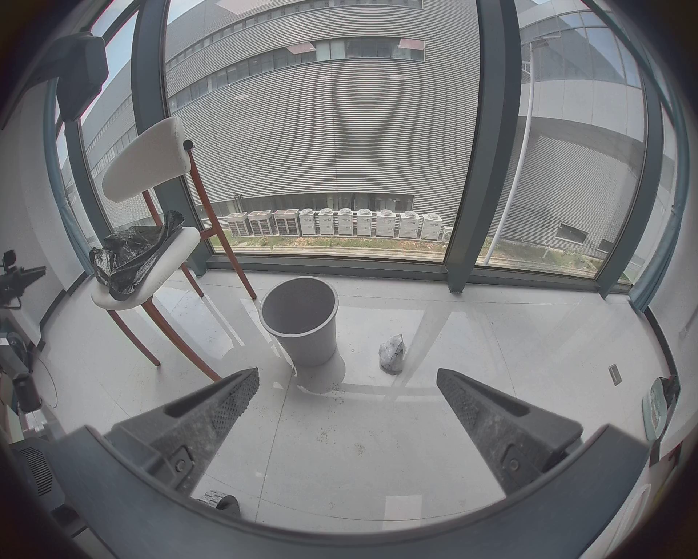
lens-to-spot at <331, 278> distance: 91.1 centimetres
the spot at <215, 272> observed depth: 97.2 centimetres
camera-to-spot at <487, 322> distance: 66.6 centimetres
